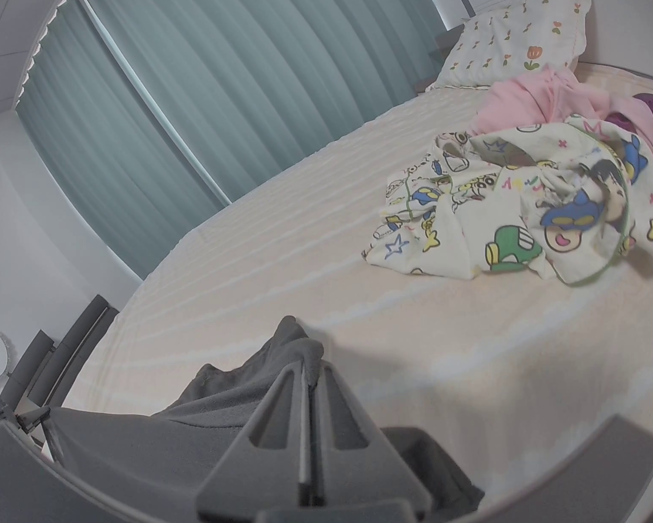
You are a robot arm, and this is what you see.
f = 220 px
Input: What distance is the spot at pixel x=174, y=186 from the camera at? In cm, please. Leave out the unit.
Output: 135.6
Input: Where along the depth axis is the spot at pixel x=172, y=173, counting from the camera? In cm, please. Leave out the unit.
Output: 129.7
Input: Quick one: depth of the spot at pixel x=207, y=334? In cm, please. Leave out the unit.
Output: 30.1
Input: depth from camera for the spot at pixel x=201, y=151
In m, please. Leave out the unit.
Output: 1.231
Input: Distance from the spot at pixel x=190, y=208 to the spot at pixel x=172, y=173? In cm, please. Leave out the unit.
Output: 29.9
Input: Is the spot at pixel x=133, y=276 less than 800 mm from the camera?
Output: No.
